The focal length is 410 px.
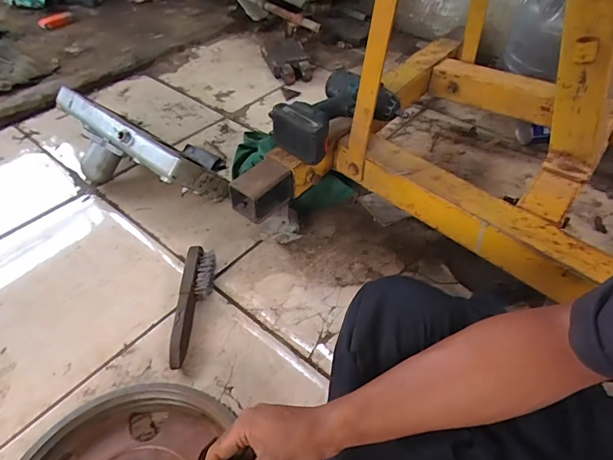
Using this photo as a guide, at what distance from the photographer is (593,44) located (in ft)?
1.931

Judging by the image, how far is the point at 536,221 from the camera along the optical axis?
25.03 inches

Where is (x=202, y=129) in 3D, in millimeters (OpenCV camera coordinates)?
(-276, -268, 1112)

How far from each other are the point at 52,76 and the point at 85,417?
1.036 meters

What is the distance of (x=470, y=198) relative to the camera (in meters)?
0.676

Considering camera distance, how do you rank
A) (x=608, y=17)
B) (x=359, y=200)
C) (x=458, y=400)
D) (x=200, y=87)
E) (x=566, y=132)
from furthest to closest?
(x=200, y=87) → (x=359, y=200) → (x=566, y=132) → (x=608, y=17) → (x=458, y=400)

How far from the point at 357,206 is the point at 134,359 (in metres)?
0.524

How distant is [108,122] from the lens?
0.836 m

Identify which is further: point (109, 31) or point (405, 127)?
point (109, 31)

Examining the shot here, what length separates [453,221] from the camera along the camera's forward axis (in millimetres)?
683

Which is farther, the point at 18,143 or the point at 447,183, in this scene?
the point at 18,143

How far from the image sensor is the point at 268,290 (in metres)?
0.759

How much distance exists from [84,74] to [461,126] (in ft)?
3.510

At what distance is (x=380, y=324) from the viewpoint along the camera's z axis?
0.458m

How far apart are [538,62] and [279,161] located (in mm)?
717

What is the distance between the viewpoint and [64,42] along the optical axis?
1372 mm

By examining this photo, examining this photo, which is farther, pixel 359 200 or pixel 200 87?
pixel 200 87

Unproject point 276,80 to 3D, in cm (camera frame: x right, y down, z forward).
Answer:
(-8.9, -44.9, 125.1)

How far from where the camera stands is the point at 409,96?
1.005 m

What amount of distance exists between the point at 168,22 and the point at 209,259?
104.7cm

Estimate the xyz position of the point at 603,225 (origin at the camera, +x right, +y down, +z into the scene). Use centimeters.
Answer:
(61.3, -1.0, 84.1)

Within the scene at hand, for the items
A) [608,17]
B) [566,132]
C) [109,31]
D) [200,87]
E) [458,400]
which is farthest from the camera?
[109,31]

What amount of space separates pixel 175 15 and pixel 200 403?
1.381 m
